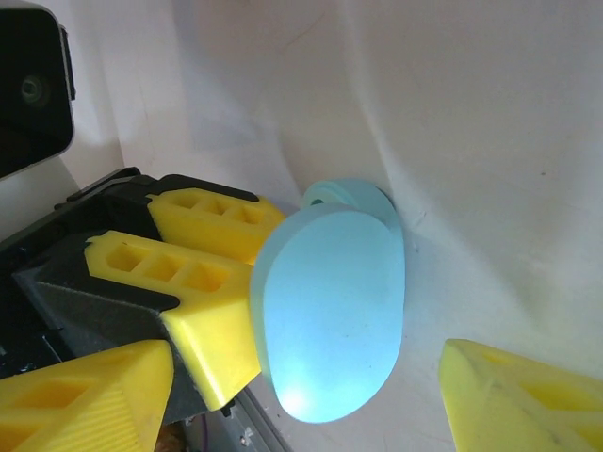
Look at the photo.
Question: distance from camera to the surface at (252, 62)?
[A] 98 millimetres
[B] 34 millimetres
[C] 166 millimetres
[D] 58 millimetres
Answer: C

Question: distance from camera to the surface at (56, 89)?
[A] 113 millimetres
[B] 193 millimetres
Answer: A

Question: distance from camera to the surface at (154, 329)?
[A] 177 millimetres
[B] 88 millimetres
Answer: B

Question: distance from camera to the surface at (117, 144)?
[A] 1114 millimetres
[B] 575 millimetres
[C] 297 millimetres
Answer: B

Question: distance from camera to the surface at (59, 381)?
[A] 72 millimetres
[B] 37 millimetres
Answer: A

